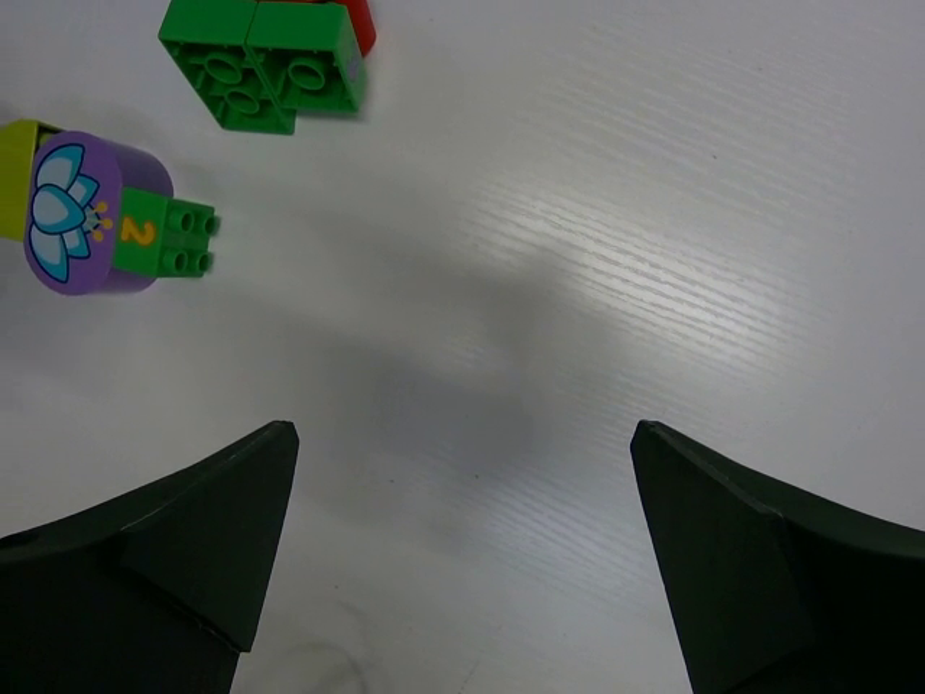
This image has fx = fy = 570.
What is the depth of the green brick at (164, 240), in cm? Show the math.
Actual size ≈ 3.0 cm
Edges: (159, 276), (171, 199)
Apparent size = √((171 - 159)² + (276 - 199)²) = 78 px
Depth = focal length × actual size / apparent size = 570 × 3.0 / 78 = 21.9 cm
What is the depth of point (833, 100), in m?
0.209
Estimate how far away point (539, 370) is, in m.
0.235
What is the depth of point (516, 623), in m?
0.252
